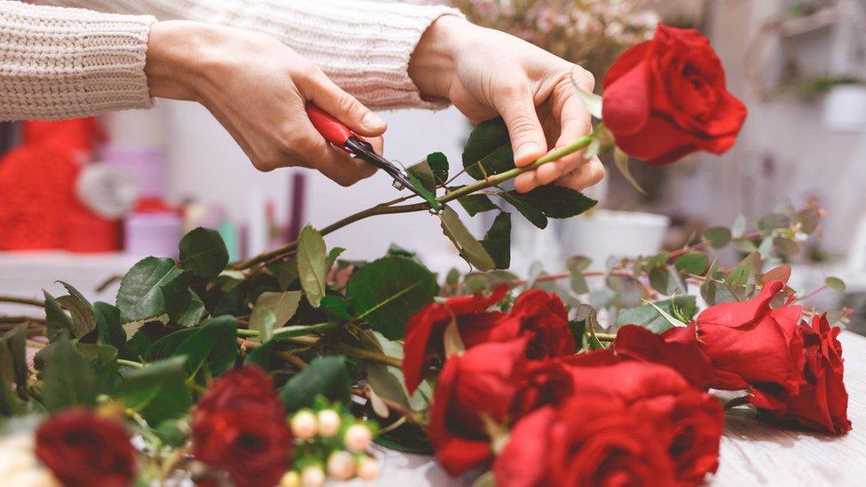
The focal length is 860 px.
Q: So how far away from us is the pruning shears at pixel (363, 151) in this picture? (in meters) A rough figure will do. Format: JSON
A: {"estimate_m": 0.49}
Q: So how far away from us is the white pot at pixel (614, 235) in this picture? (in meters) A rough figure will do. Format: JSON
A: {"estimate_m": 0.84}
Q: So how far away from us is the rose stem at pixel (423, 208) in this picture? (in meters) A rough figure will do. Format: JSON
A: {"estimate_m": 0.43}
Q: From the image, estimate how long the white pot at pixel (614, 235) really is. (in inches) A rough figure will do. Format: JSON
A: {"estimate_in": 4}
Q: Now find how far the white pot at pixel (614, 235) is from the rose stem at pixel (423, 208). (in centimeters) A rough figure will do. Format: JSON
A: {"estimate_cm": 45}
